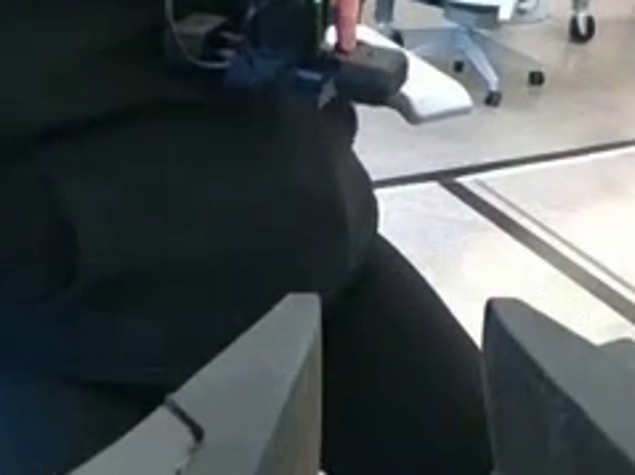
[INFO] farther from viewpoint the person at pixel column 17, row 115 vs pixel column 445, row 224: Pixel column 445, row 224
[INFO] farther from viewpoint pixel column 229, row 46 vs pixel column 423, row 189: Pixel column 423, row 189
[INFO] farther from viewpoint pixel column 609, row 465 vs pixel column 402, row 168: Pixel column 402, row 168
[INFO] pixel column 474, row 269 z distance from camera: 2.2 m
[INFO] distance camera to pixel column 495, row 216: 2.4 m
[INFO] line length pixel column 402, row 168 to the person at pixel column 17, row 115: 2.2 m
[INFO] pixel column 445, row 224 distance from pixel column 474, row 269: 0.2 m
